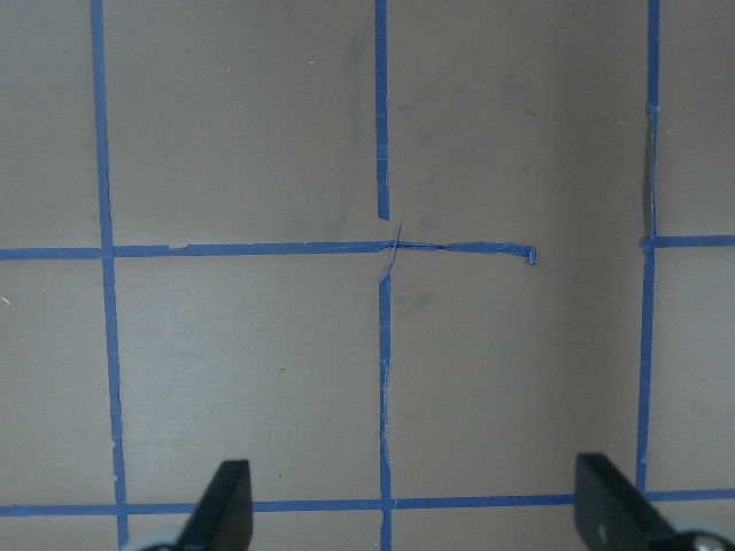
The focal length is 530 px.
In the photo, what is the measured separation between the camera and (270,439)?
49.0 centimetres

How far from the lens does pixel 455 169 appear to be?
0.467 m

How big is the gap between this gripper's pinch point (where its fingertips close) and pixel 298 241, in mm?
333

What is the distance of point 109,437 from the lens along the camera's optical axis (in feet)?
1.601

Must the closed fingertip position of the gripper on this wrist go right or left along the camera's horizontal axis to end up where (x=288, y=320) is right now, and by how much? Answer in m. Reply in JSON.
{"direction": "left", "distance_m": 0.084}

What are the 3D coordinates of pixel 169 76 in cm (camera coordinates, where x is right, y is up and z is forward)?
(-17.1, 17.3, 45.6)

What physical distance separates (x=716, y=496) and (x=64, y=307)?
0.627 m

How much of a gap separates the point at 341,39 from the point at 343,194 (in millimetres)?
131

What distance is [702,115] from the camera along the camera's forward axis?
0.464 meters

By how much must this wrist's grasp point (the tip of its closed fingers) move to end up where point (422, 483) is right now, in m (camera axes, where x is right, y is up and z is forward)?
(0.037, -0.135, 0.336)

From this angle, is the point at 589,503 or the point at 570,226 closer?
the point at 589,503

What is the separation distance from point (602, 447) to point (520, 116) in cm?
31.1

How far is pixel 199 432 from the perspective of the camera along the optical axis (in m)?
0.489

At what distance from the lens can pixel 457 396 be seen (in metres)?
0.488

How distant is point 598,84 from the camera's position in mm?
461

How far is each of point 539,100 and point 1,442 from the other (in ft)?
1.885

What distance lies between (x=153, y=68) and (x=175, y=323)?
222 millimetres

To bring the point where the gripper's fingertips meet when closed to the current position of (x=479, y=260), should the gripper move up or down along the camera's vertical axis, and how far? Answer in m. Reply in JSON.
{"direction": "up", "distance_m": 0.073}

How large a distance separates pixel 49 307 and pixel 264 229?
0.674 ft

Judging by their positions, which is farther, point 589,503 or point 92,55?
point 92,55

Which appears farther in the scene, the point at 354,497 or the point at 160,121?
the point at 354,497

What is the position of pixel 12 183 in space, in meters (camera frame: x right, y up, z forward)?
(-0.312, 0.083, 0.464)

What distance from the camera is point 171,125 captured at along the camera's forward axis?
1.511 ft

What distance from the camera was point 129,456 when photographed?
49.0cm

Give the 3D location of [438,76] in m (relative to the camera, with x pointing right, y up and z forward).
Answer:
(0.060, 0.173, 0.459)
